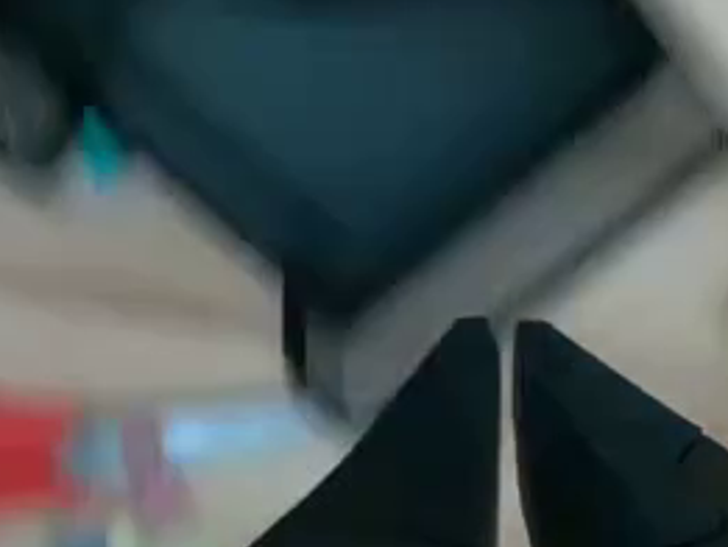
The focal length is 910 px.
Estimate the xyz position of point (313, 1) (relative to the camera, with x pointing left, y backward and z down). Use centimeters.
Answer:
(1.1, -19.5, -5.9)

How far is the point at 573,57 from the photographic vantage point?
0.204 metres

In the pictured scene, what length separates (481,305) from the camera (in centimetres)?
23.6

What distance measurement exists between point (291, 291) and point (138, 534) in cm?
9.1

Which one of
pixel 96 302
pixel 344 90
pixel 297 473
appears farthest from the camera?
pixel 297 473

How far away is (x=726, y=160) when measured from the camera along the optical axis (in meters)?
0.219

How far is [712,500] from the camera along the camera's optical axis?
0.065 meters

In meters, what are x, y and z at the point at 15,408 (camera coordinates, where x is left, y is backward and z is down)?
(0.087, -0.240, 0.033)

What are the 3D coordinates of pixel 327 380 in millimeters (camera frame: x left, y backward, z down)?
(9, -245, 28)

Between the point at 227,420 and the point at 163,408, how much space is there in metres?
0.017

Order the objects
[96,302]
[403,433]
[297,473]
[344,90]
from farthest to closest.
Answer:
[297,473] > [96,302] > [344,90] > [403,433]

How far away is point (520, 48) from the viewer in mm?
203

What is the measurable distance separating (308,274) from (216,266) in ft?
0.073

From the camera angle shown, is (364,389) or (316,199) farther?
(364,389)

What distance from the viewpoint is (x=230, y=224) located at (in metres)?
0.221

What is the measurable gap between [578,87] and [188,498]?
15.3cm

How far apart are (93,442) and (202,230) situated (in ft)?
0.215

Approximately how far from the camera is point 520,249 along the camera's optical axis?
228 mm

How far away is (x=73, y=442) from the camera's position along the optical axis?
24.4 cm

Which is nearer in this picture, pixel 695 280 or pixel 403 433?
pixel 403 433

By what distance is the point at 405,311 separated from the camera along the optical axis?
0.236 m

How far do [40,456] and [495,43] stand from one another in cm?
15.4

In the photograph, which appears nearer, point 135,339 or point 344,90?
point 344,90
